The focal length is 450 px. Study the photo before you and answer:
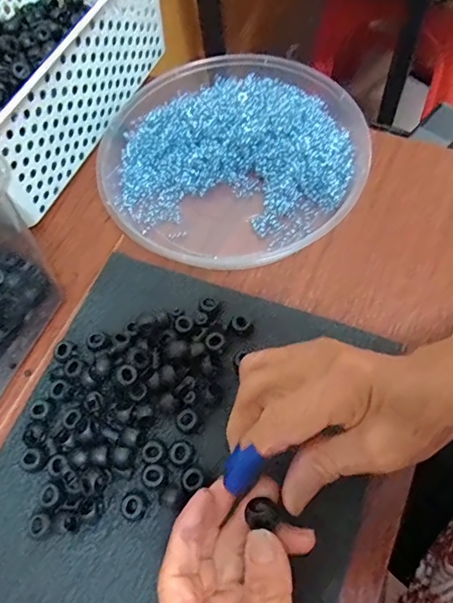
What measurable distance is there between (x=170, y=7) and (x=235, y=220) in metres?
0.658

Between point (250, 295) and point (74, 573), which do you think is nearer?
point (74, 573)

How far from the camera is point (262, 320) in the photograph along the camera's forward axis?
35.1 cm

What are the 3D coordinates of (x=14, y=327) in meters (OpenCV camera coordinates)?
(-0.161, 0.020, 0.342)

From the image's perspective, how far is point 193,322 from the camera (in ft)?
1.126

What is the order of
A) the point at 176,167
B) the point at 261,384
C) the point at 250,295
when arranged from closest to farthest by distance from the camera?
the point at 261,384
the point at 250,295
the point at 176,167

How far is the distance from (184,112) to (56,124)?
0.375 ft

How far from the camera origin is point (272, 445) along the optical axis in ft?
0.712

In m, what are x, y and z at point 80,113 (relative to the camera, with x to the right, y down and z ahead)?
(-0.133, -0.173, 0.411)

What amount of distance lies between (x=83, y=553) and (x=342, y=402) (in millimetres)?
209

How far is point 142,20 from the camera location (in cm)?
44.1

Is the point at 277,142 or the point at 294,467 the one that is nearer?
the point at 294,467

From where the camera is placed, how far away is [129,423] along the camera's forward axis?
12.19 inches

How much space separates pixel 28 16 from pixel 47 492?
49.0 centimetres

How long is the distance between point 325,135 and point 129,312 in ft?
0.761

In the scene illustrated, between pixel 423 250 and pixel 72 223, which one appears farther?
pixel 72 223

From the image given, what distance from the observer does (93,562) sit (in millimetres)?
293

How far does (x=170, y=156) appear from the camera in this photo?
417mm

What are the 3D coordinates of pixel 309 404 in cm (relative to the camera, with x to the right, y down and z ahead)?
(4.0, 4.9, 21.5)

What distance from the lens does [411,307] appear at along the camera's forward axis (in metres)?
0.358

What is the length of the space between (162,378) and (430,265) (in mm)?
239

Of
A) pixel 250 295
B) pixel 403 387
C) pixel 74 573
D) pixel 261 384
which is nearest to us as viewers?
pixel 403 387

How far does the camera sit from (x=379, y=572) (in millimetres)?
291
